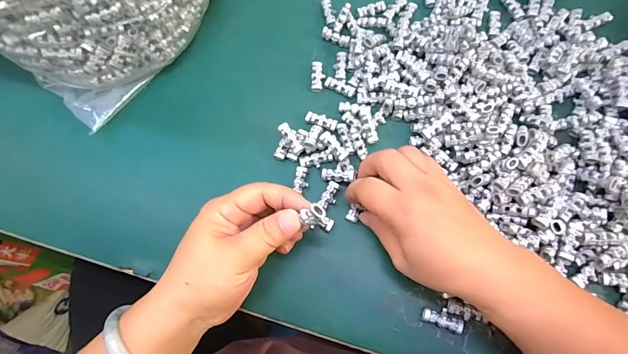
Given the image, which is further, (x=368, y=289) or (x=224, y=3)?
(x=224, y=3)

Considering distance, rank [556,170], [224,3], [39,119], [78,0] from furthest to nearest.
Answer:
[224,3] > [39,119] > [556,170] > [78,0]

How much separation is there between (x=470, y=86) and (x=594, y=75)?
0.123 metres

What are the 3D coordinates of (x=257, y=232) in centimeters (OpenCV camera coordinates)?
(-3.8, 3.7, 23.3)

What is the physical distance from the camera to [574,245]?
270 millimetres

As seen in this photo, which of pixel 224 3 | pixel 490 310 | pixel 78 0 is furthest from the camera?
pixel 224 3

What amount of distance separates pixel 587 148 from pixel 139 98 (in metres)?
0.407

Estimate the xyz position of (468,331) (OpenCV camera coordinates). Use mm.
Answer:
(120, 120, 269)

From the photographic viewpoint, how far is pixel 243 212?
0.244 m

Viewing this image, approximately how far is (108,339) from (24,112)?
0.246 metres

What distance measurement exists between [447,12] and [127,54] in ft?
1.019

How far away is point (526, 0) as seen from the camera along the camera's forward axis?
0.354 meters

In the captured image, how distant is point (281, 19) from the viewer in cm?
36.6

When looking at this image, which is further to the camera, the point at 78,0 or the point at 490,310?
the point at 78,0

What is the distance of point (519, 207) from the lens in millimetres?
276

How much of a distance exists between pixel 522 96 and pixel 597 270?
0.509 feet

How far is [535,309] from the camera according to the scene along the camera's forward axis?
8.26 inches

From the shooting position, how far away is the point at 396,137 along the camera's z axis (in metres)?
0.321

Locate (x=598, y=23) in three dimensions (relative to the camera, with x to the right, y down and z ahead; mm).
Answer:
(279, -150, 340)

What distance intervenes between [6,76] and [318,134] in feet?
1.051

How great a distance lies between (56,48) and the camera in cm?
29.0

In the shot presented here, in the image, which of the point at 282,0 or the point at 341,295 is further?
the point at 282,0

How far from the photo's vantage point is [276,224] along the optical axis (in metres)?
0.238
